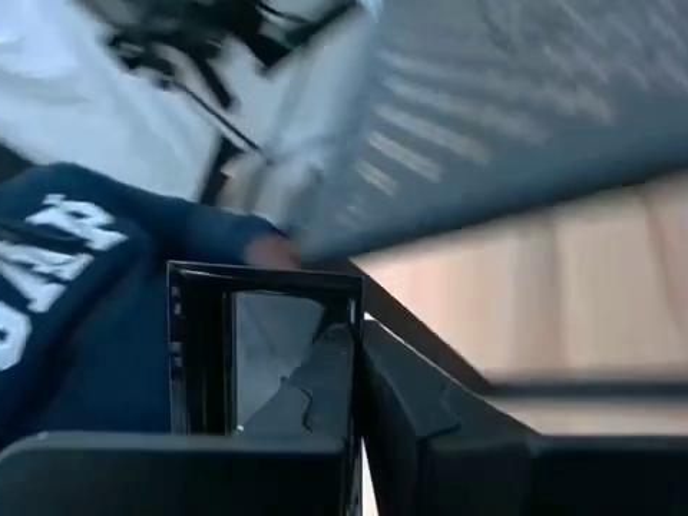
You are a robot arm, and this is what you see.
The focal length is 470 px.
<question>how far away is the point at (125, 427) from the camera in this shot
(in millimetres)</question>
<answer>565 millimeters</answer>
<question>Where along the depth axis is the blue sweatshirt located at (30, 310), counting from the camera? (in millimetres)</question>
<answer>557 millimeters</answer>
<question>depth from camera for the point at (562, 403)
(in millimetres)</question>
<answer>230 millimeters</answer>
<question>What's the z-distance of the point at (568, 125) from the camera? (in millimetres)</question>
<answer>117 millimeters</answer>
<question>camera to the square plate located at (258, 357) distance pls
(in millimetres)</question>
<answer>117 millimeters</answer>
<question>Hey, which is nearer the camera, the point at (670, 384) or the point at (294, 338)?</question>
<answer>the point at (294, 338)</answer>
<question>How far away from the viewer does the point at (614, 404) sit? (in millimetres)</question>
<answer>216 millimeters</answer>
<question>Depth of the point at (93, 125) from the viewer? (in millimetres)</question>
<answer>2162 millimeters</answer>
